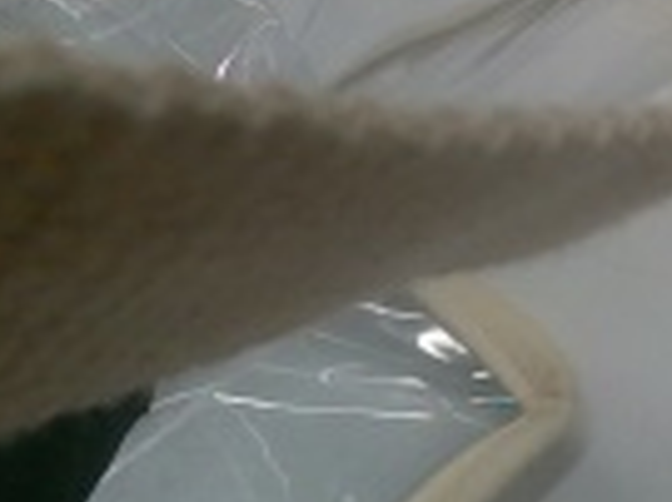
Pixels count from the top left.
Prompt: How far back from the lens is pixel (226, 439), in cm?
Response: Pixel (226, 439) sits about 17.7 centimeters away.

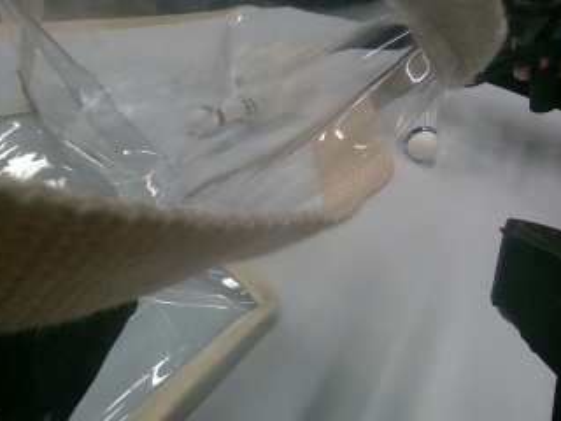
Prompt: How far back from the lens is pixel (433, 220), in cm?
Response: Pixel (433, 220) sits about 26.9 centimeters away.

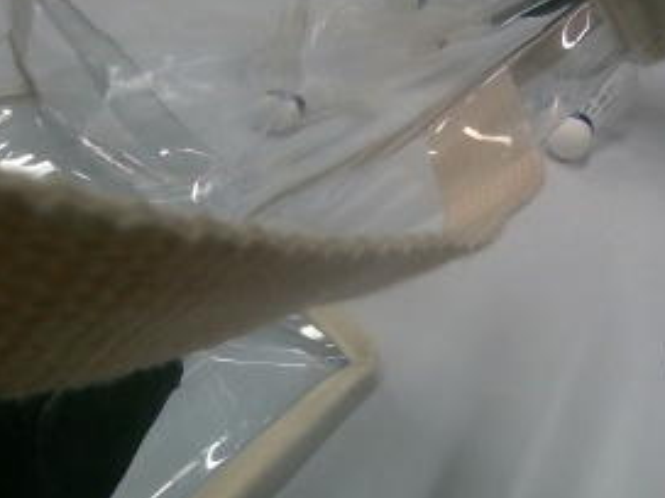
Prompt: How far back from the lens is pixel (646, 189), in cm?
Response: Pixel (646, 189) sits about 30.8 centimeters away.

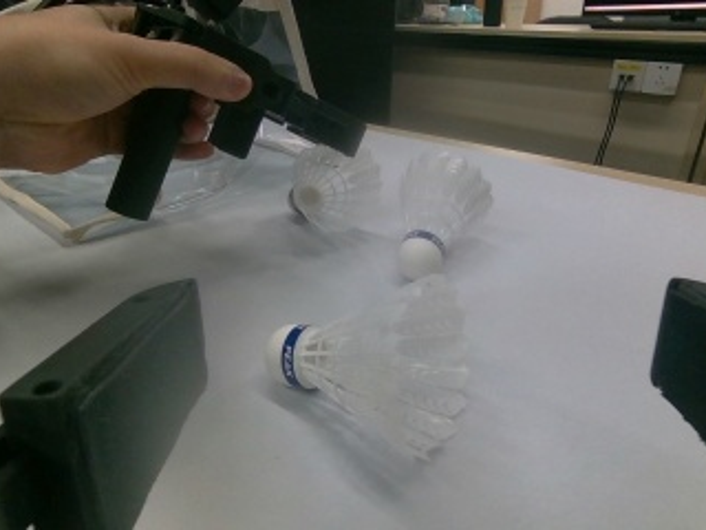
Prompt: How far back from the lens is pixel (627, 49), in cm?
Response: Pixel (627, 49) sits about 126.0 centimeters away.

